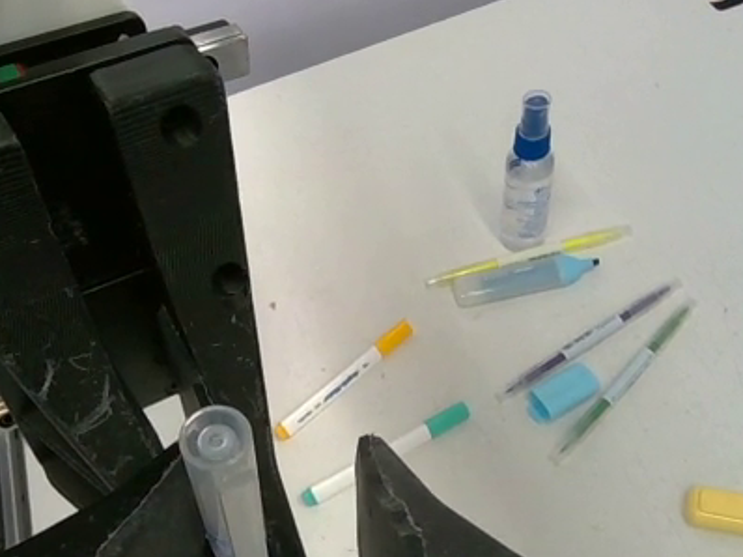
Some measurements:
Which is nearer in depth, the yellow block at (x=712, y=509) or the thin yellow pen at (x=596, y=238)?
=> Of the yellow block at (x=712, y=509) and the thin yellow pen at (x=596, y=238), nearest the camera position is the yellow block.
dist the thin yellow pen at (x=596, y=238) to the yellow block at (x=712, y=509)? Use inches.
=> A straight line from the thin yellow pen at (x=596, y=238) to the yellow block at (x=712, y=509) would be 8.4 inches long.
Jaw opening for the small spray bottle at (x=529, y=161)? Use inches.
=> The small spray bottle at (x=529, y=161) has a width of 1.2 inches.
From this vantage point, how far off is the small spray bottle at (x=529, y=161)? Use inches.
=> The small spray bottle at (x=529, y=161) appears at a camera distance of 18.6 inches.
